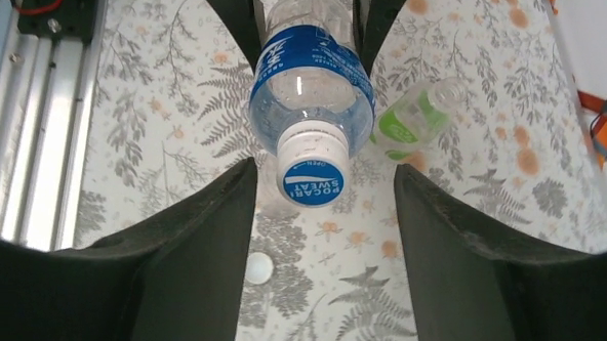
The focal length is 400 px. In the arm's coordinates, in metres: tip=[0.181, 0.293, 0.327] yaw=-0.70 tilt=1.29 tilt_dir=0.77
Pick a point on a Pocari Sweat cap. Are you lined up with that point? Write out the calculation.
Pocari Sweat cap: at (313, 176)
Spot straight below the gripper: (316, 178)
Error right in the image ≈ -0.001 m
Error up in the image ≈ 0.002 m
Image right, in the arm's axes = (cos(yaw), sin(yaw)) = (cos(-0.70), sin(-0.70)) = (0.765, -0.644)
Image up, in the arm's axes = (-sin(yaw), cos(yaw)) = (0.644, 0.765)
Move = error right × image right + error up × image up = -0.001 × (0.765, -0.644) + 0.002 × (0.644, 0.765) = (0.001, 0.002) m
Goal = tip + move = (0.181, 0.293) + (0.001, 0.002) = (0.182, 0.295) m
Distance to move = √(0.001² + 0.002²) = 0.002 m
Lined up (within 0.02 m)? 0.002 < 0.02, so yes
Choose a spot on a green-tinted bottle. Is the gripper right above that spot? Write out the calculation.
Green-tinted bottle: at (415, 122)
Spot straight below the gripper: (316, 178)
Error right in the image ≈ 0.164 m
Error up in the image ≈ 0.121 m
Image right, in the arm's axes = (cos(yaw), sin(yaw)) = (cos(-0.70), sin(-0.70)) = (0.765, -0.644)
Image up, in the arm's axes = (-sin(yaw), cos(yaw)) = (0.644, 0.765)
Move = error right × image right + error up × image up = 0.164 × (0.765, -0.644) + 0.121 × (0.644, 0.765) = (0.203, -0.013) m
Goal = tip + move = (0.181, 0.293) + (0.203, -0.013) = (0.384, 0.280) m
Distance to move = √(0.203² + (-0.013)²) = 0.203 m
Lined up (within 0.02 m)? 0.203 ≥ 0.02, so no
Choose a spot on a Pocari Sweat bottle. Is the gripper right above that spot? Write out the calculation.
Pocari Sweat bottle: at (308, 86)
Spot straight below the gripper: (316, 178)
Error right in the image ≈ -0.002 m
Error up in the image ≈ 0.044 m
Image right, in the arm's axes = (cos(yaw), sin(yaw)) = (cos(-0.70), sin(-0.70)) = (0.765, -0.644)
Image up, in the arm's axes = (-sin(yaw), cos(yaw)) = (0.644, 0.765)
Move = error right × image right + error up × image up = -0.002 × (0.765, -0.644) + 0.044 × (0.644, 0.765) = (0.027, 0.035) m
Goal = tip + move = (0.181, 0.293) + (0.027, 0.035) = (0.208, 0.328) m
Distance to move = √(0.027² + 0.035²) = 0.044 m
Lined up (within 0.02 m)? 0.044 ≥ 0.02, so no
